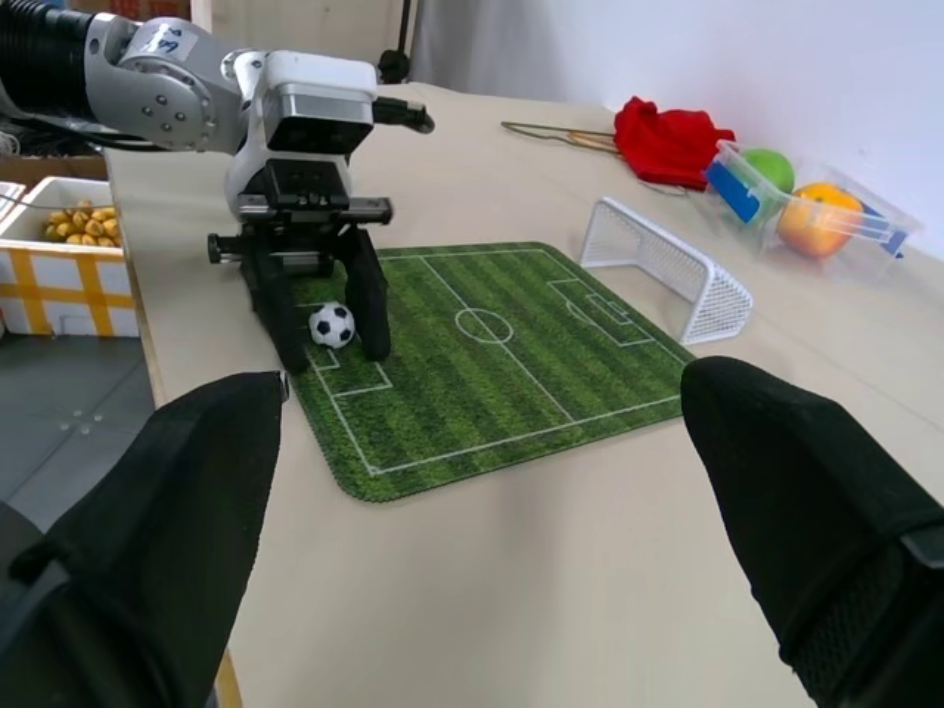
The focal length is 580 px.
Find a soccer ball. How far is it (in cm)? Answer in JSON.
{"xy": [332, 320], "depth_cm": 29.7}
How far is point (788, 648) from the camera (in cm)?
7.4
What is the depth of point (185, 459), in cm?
6.8
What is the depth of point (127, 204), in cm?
39.4
